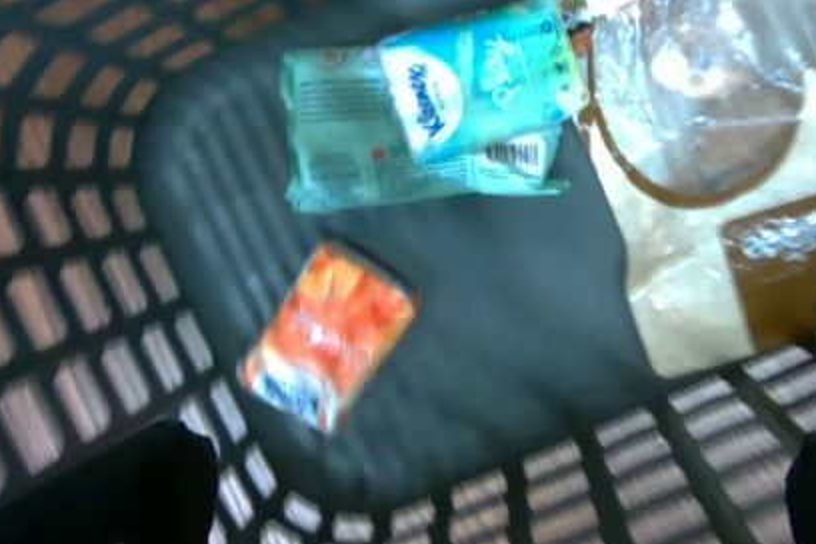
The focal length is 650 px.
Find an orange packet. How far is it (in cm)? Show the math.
Position in the image: (347, 311)
Edges: (282, 408), (375, 268)
Size in the image = √((375 - 282)² + (408 - 268)²) = 168 px
Real size ≈ 7.5 cm
Depth = focal length × real size / size in the image = 650 × 7.5 / 168 = 29.0 cm
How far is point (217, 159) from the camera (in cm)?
31.2
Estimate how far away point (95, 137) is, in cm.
27.1
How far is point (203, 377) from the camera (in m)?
0.291
